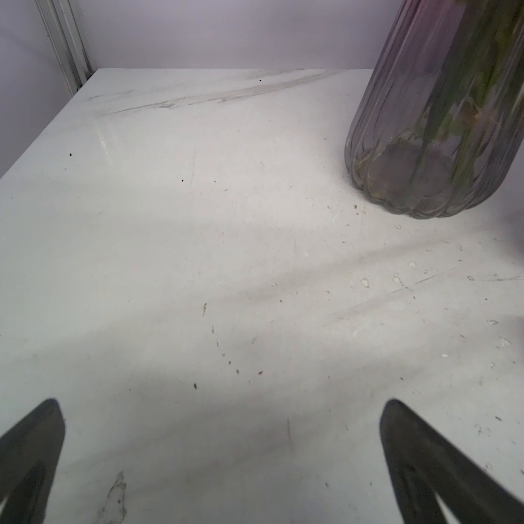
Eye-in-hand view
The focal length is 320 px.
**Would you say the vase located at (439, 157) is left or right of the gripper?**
right

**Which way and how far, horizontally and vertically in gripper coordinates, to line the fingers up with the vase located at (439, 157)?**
right by 13.3 centimeters / up by 4.3 centimeters

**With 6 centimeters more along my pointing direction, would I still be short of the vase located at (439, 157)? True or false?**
true

